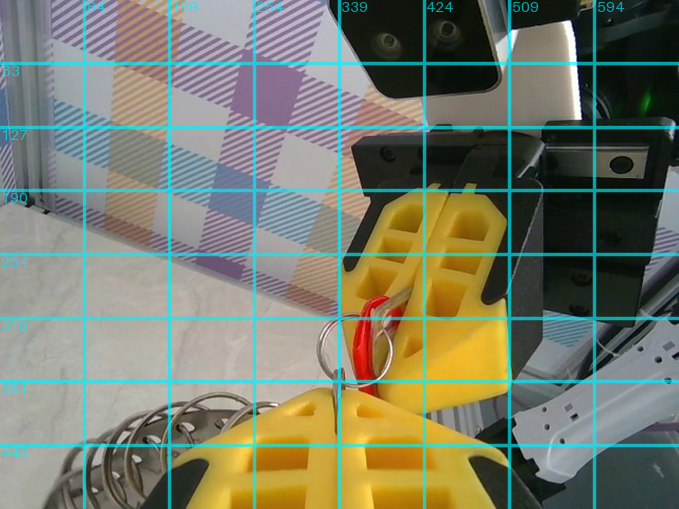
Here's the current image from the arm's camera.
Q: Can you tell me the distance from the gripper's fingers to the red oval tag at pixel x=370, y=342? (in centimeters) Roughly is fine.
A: 2 cm
